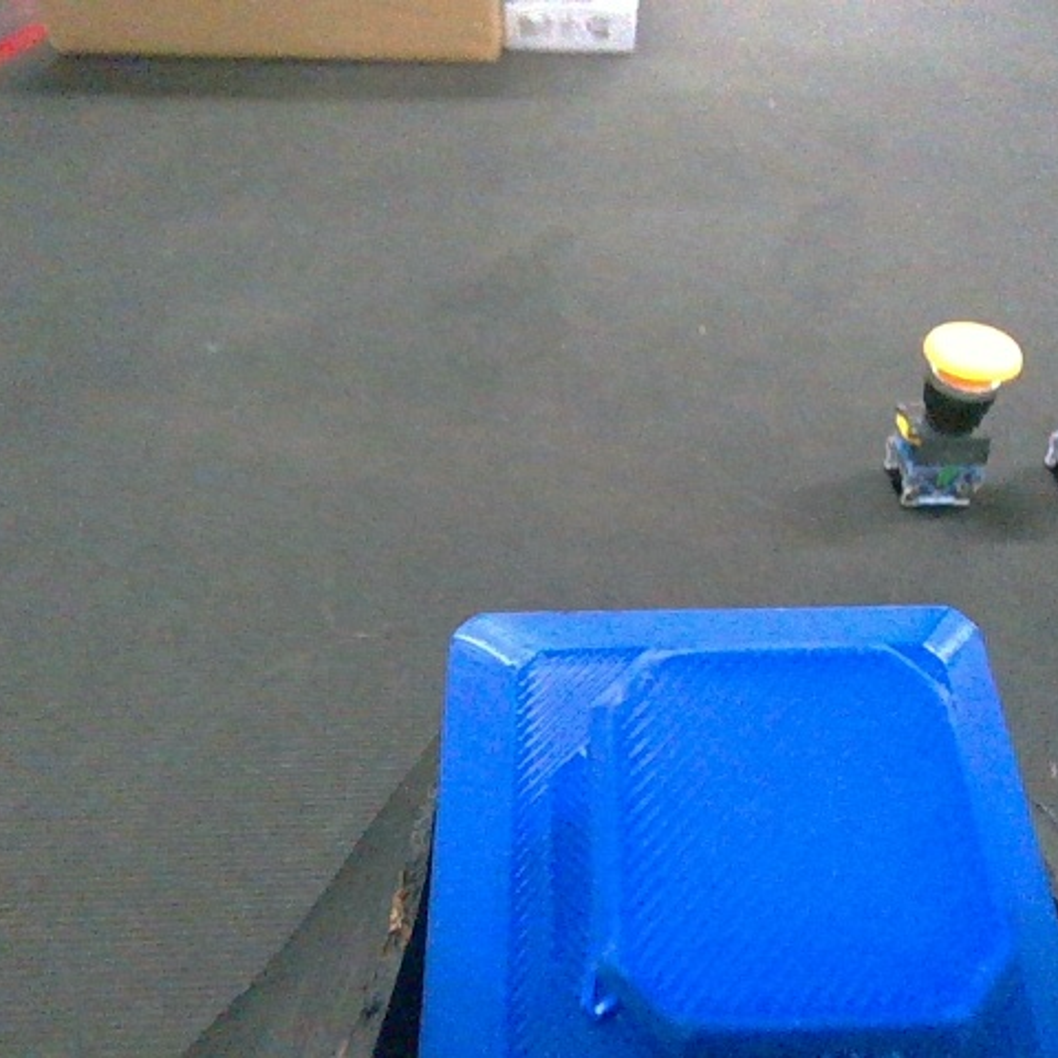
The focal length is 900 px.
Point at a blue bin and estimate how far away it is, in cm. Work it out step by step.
Location: (737, 832)
Endpoints: (437, 833), (1032, 833)
Apparent size = 1032 - 437 = 595 px
Physical size: about 4.6 cm
Distance from the camera = focal length * physical size / apparent size = 900 * 4.6 / 595 = 7.0 cm
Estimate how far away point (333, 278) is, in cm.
57.5
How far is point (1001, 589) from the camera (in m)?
0.38
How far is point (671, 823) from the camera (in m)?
0.06
